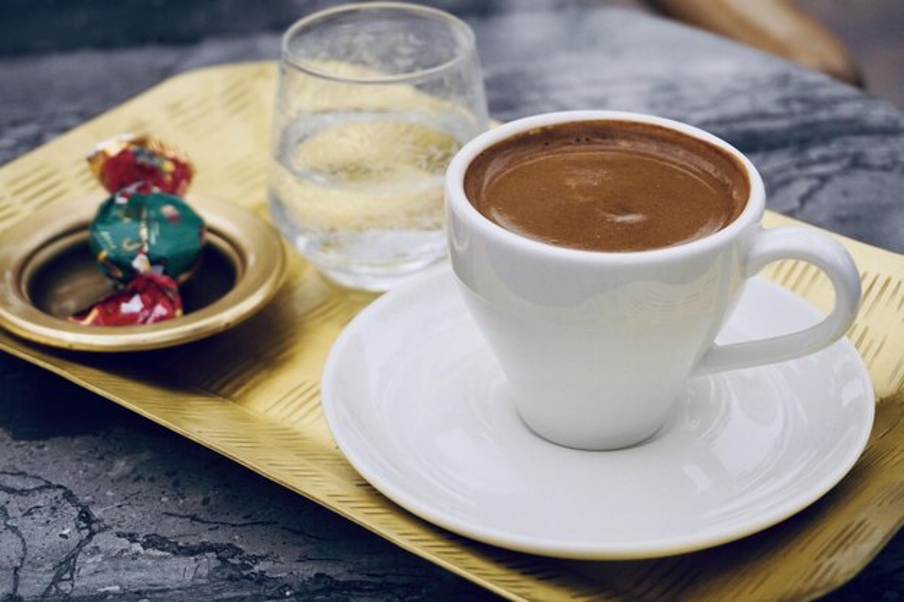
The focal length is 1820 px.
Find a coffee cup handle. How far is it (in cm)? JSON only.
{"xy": [806, 337], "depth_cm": 37.3}
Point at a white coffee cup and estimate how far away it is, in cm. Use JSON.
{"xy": [623, 305], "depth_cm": 35.6}
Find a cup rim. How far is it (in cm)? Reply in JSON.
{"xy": [588, 254], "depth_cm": 35.3}
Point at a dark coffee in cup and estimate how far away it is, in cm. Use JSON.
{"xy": [608, 185], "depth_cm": 38.5}
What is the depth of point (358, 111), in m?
0.470
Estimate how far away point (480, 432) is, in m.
0.391
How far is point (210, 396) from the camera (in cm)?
42.1
